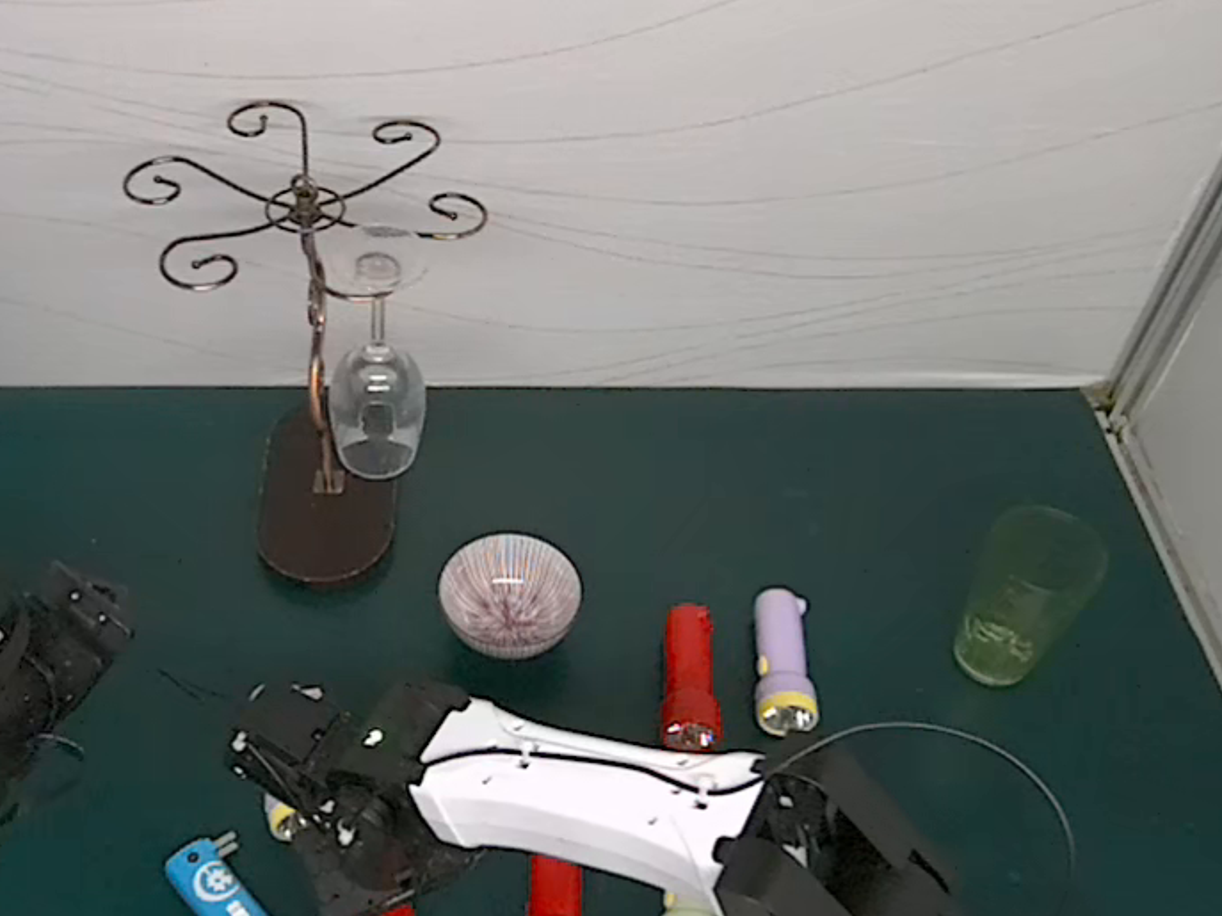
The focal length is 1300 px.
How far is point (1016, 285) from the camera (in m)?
1.185
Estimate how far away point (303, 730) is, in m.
0.749
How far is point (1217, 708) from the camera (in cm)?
103.2
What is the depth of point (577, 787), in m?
0.618
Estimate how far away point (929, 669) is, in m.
1.051
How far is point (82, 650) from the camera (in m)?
0.774
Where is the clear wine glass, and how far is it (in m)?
(374, 390), 0.908 m
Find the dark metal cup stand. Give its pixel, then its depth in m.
(319, 216), 0.921 m
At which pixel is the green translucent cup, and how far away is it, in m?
(1043, 557), 0.984 m
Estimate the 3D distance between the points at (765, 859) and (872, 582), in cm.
54.9
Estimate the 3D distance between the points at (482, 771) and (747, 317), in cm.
69.8
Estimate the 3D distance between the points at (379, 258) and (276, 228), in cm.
9.9
